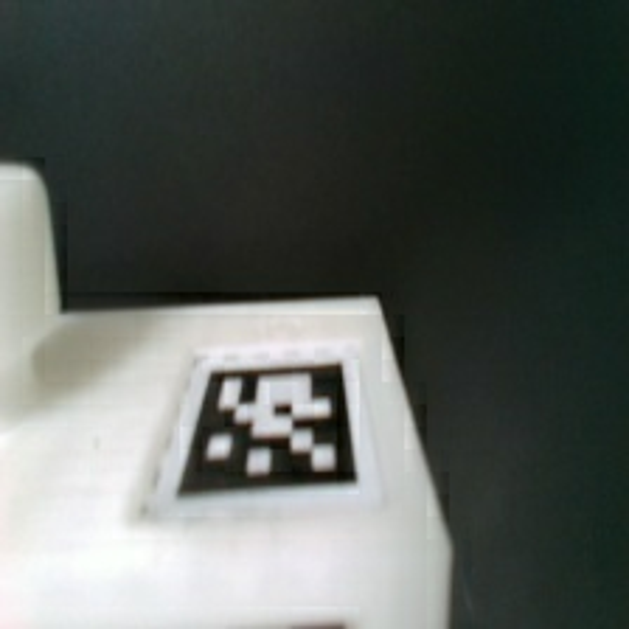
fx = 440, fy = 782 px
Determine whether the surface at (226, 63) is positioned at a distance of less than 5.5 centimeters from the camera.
no
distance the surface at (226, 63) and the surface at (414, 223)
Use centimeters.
4.5
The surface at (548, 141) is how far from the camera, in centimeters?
10.0
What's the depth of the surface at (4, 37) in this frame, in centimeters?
8.9
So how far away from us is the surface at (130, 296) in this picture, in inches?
3.9
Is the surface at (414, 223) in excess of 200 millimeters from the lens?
no
